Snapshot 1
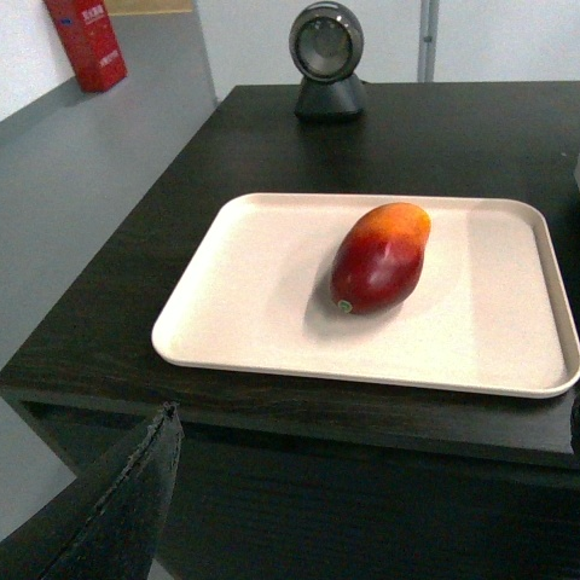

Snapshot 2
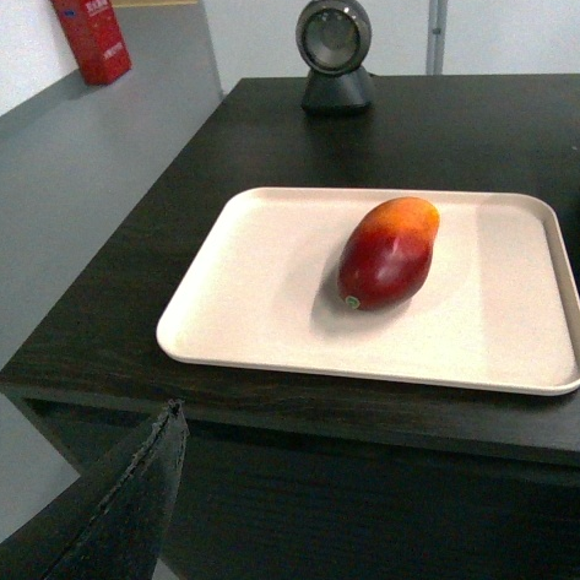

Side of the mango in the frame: right.
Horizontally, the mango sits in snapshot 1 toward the right.
